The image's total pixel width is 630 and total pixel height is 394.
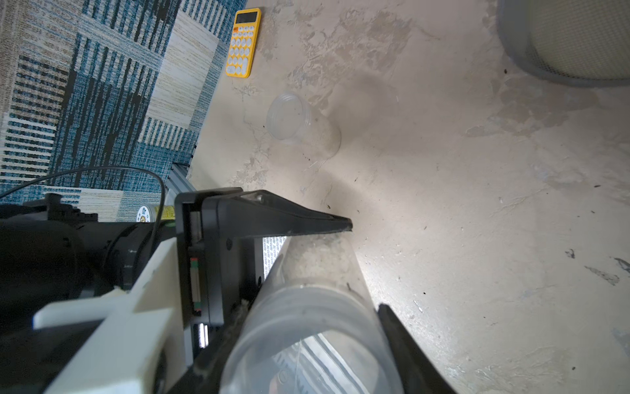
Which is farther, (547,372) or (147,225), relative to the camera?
(547,372)

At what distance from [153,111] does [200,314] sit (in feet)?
2.077

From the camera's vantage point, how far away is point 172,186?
67.6 centimetres

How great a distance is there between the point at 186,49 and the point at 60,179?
0.414 metres

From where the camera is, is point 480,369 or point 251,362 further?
point 480,369

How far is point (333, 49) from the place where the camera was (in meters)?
0.407

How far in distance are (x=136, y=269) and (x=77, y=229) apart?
50 millimetres

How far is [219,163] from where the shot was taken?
1.855 feet

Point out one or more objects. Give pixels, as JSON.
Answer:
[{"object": "held jar", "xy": [316, 307]}, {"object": "moldy rice", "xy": [329, 250]}]

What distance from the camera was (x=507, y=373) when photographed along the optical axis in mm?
261

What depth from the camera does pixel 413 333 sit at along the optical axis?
31.4cm

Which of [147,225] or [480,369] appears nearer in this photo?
[147,225]

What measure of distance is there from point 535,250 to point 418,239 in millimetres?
122

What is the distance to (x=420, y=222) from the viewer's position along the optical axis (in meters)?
0.318

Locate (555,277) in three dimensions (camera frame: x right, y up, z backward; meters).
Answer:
(0.271, -0.086, -0.245)

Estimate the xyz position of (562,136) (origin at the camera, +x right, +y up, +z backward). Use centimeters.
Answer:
(28.1, 6.1, -24.7)

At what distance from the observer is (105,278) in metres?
0.137

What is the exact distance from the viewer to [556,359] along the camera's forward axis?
9.50 inches
